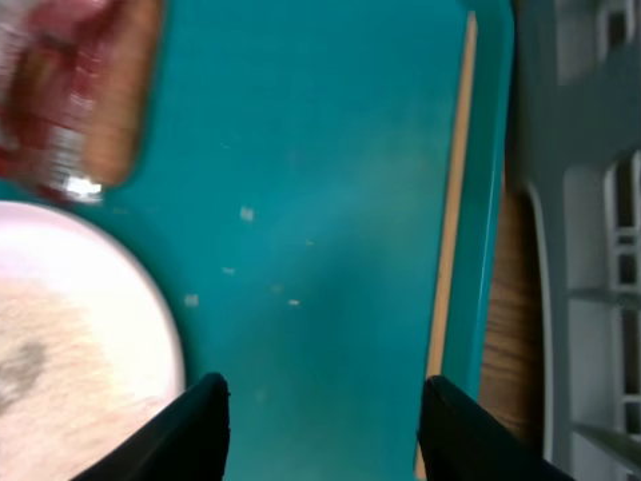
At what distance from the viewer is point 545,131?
0.186 meters

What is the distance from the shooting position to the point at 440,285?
0.740 feet

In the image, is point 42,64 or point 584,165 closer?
point 584,165

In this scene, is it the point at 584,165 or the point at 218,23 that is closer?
the point at 584,165

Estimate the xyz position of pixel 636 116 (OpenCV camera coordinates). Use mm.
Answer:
(100, -39, 135)

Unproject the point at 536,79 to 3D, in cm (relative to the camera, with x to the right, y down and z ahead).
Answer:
(9.8, -7.3, 19.4)

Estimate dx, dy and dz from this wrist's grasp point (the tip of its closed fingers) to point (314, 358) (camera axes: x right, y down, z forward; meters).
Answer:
(-0.004, 0.028, 0.134)

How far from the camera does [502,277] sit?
225 millimetres

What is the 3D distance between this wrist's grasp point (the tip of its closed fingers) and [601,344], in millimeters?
117

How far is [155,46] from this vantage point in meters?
0.239

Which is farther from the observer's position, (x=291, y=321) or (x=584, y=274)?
(x=291, y=321)

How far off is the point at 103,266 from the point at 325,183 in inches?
4.73

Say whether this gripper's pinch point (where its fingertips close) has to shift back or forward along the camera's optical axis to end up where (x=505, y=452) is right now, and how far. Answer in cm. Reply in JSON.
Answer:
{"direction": "back", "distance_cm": 3.4}

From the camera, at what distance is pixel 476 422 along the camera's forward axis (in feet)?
0.230

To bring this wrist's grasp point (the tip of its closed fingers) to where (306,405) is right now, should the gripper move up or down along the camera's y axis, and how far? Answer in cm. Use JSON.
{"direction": "down", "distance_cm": 5.2}

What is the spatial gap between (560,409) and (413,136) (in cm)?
14.4

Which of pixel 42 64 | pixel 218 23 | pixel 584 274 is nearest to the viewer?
pixel 584 274

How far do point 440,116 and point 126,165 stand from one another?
170 millimetres

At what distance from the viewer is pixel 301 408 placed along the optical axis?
228 mm

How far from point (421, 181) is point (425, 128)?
0.092 ft

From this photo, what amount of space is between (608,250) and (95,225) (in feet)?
0.799

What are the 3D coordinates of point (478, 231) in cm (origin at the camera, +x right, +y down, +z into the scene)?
(8.1, -0.4, 22.0)

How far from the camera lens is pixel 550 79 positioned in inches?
7.20

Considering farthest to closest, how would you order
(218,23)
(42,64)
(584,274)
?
(218,23), (42,64), (584,274)

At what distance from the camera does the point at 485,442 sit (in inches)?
2.51

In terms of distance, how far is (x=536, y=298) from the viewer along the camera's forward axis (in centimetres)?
22.4

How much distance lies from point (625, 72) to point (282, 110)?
0.155 m
